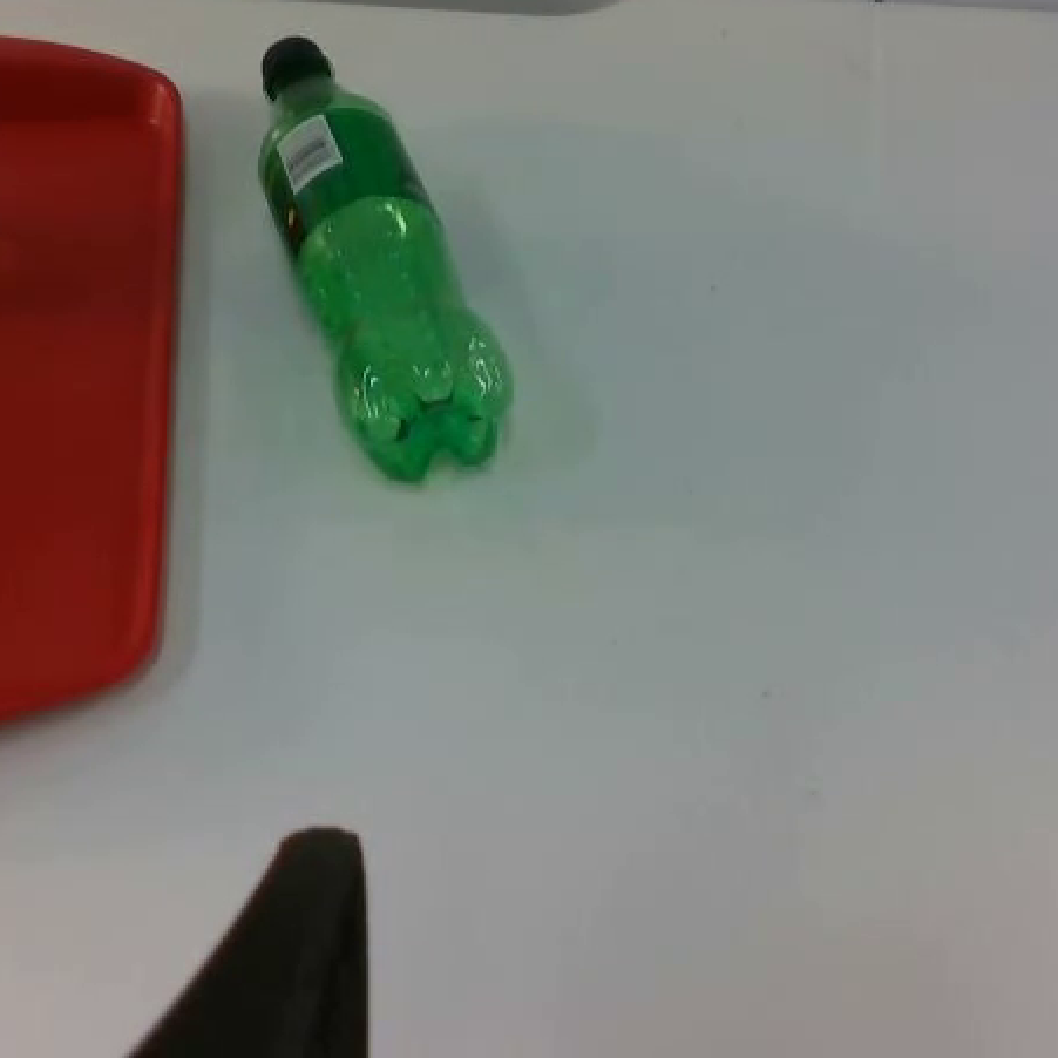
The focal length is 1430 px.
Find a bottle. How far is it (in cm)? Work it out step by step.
Pixel: (421, 367)
Endpoints: (298, 281), (442, 230)
Span in pixels = √((442 - 298)² + (281 - 230)²) = 153 px
Physical span ≈ 5.7 cm
Distance from the camera = focal length · physical span / span in pixels = 1430 · 5.7 / 153 = 53.3 cm
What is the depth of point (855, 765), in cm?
43.5
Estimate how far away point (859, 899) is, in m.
0.407
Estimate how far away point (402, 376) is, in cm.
48.6
